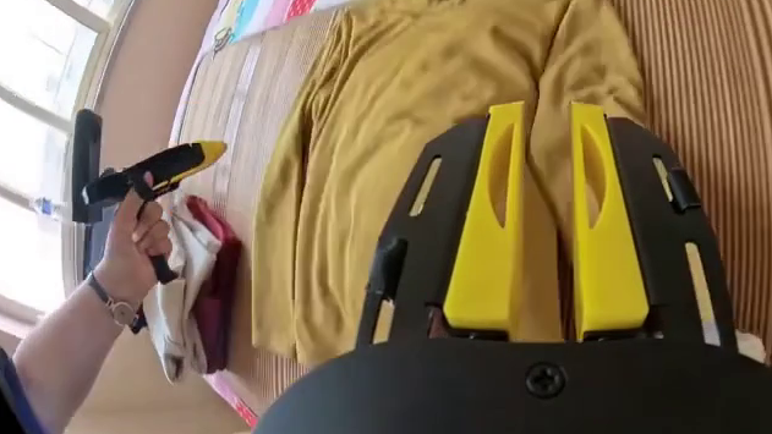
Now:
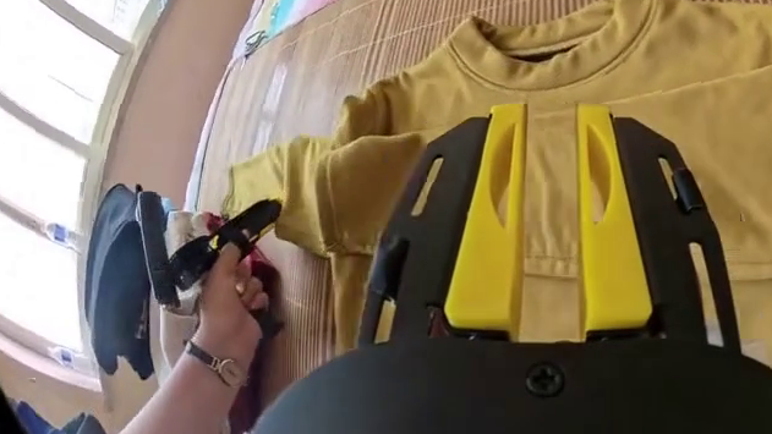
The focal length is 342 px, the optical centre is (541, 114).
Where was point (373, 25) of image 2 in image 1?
[317, 59]
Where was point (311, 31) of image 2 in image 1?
[270, 44]
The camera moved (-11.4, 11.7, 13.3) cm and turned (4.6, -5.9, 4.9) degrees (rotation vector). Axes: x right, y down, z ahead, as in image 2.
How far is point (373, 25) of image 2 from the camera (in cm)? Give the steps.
In image 1: (317, 59)
Lens distortion: too large to triangulate
Depth by eye ~ 48.9 cm
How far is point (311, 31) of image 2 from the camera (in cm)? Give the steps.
In image 1: (270, 44)
Lens distortion: too large to triangulate
Depth by eye ~ 58.9 cm
